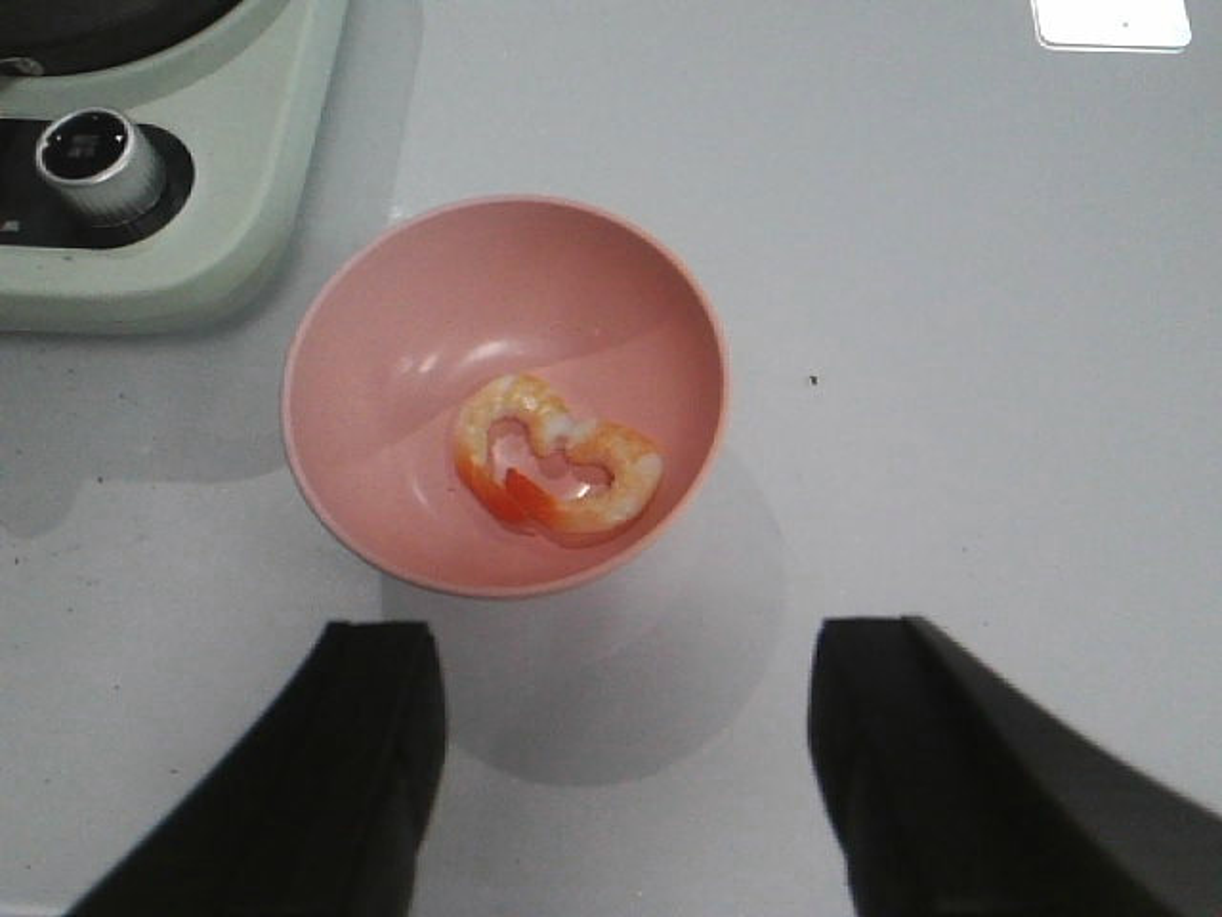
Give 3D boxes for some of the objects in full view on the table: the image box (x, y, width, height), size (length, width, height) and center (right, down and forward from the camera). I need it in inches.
pink bowl: [283, 197, 444, 399], [5.1, 4.7, 2.3], [-1.2, -0.7, 12.3] in

